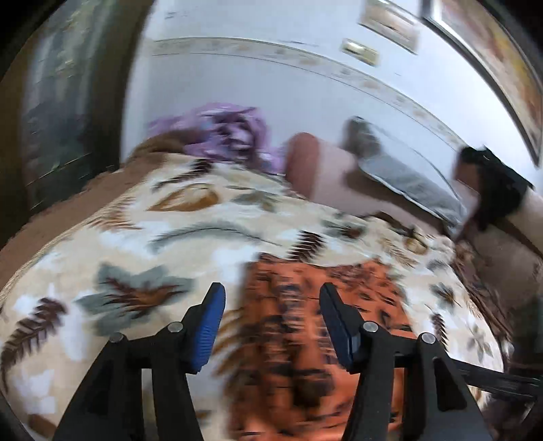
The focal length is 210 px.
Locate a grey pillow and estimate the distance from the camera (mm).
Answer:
(407, 176), 591 mm

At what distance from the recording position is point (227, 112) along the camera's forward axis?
21.64 inches

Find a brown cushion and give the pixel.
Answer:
[305, 163]

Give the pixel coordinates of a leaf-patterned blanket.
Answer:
[135,254]

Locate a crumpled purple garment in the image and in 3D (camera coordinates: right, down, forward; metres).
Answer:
(227, 132), at (-0.132, -0.310, 0.574)

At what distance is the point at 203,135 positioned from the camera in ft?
1.854

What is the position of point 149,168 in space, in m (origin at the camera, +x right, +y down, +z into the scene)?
(-0.351, -0.190, 0.509)

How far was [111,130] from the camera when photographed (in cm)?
69.0

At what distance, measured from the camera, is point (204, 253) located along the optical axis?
0.328 m

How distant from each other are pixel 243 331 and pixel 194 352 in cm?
18.8

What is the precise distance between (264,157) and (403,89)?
0.825 m

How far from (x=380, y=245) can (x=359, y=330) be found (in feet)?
1.892

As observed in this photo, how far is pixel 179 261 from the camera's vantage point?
0.296 meters

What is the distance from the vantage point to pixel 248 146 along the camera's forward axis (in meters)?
0.594

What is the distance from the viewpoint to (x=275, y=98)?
2.538 ft

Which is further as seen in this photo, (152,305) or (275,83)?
(275,83)

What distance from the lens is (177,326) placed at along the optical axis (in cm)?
7.4

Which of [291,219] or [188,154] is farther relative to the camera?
[188,154]

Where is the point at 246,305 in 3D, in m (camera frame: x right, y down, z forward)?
(-0.032, 0.095, 0.267)

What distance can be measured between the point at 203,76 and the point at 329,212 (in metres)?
0.824
